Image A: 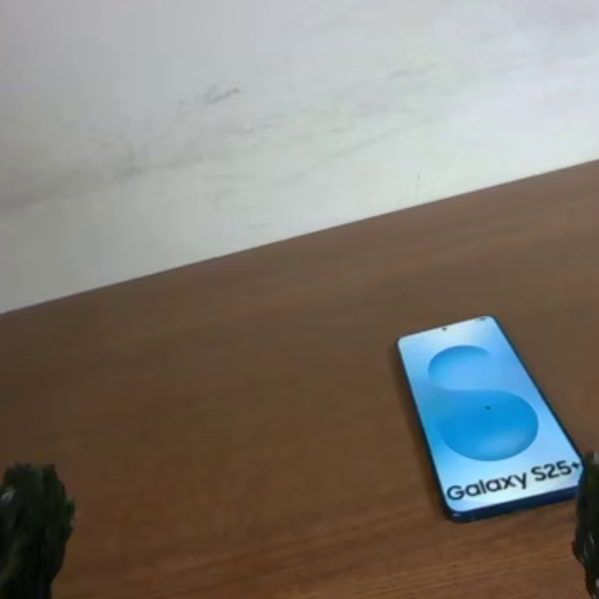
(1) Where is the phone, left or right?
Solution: Right.
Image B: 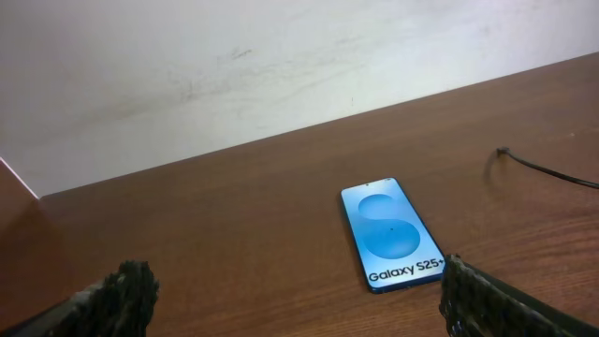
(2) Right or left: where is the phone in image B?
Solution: Right.
